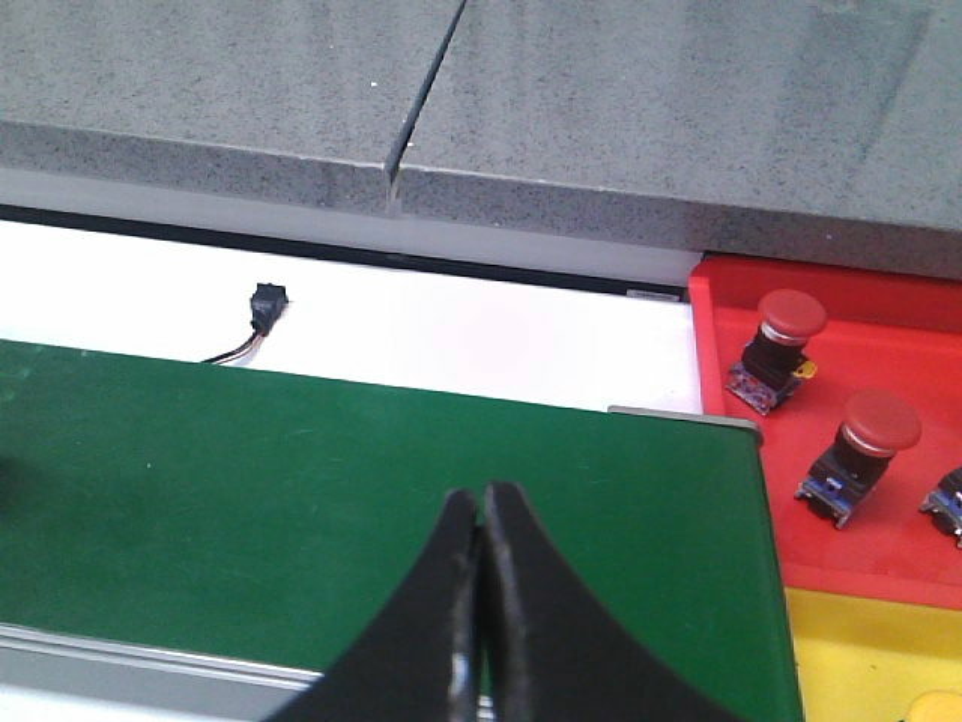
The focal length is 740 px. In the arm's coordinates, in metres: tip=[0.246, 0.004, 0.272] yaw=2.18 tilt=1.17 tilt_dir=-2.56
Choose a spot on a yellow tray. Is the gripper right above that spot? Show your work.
Yellow tray: pixel (865, 655)
Going straight down, the gripper lands: below the image
Error right in the image ≈ 0.194 m
Error up in the image ≈ 0.098 m
Image right, in the arm's axes = (cos(yaw), sin(yaw)) = (cos(2.18), sin(2.18)) = (-0.572, 0.820)
Image up, in the arm's axes = (-sin(yaw), cos(yaw)) = (-0.820, -0.572)
Move = error right × image right + error up × image up = 0.194 × (-0.572, 0.820) + 0.098 × (-0.820, -0.572) = (-0.191, 0.103) m
Goal = tip + move = (0.246, 0.004) + (-0.191, 0.103) = (0.055, 0.107) m
Distance to move = √((-0.191)² + 0.103²) = 0.217 m
Lined up (within 0.02 m)? 0.217 ≥ 0.02, so no
